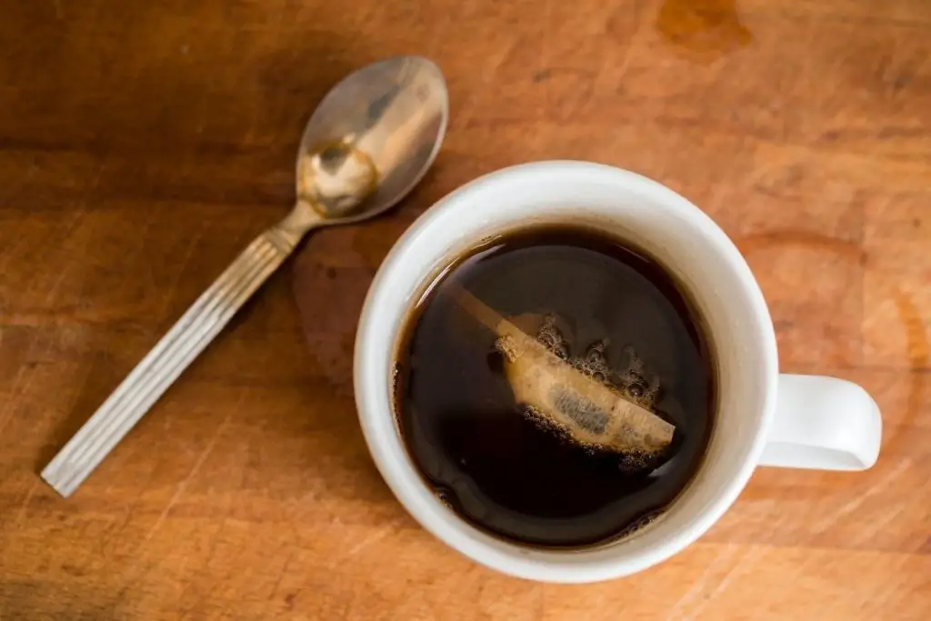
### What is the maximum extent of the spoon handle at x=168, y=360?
Probably 7.9 cm.

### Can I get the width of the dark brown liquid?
The dark brown liquid: about 7.2 cm.

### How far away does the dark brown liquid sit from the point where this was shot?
It's about 32.8 cm away.

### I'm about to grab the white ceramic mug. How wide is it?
Roughly 8.3 cm.

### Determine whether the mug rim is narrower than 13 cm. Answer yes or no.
Yes.

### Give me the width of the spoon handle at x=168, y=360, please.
My estimate is 0.8 cm.

